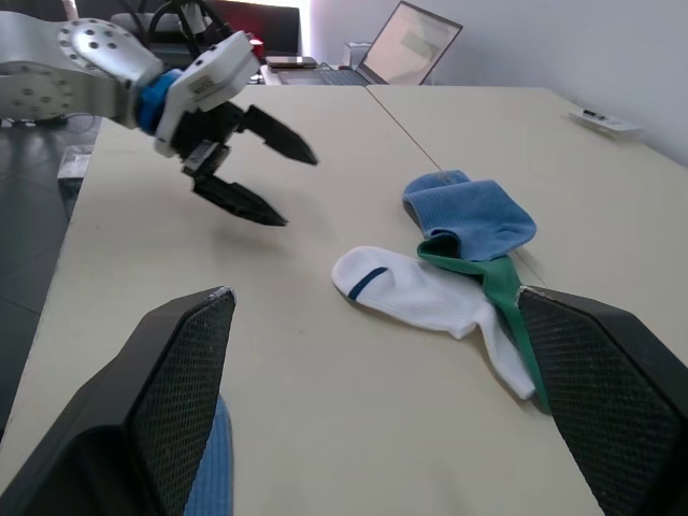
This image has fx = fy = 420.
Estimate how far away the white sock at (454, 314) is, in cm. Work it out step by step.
Physical span ≈ 14.9 cm
Opposite edges: (349, 252), (517, 351)
Apparent span = √((517 − 349)² + (351 − 252)²) = 195 px
Depth = focal length × physical span ÷ apparent span = 420 × 14.9 ÷ 195 = 32.1 cm
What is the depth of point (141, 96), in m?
0.322
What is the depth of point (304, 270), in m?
0.344
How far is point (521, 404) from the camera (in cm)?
26.8
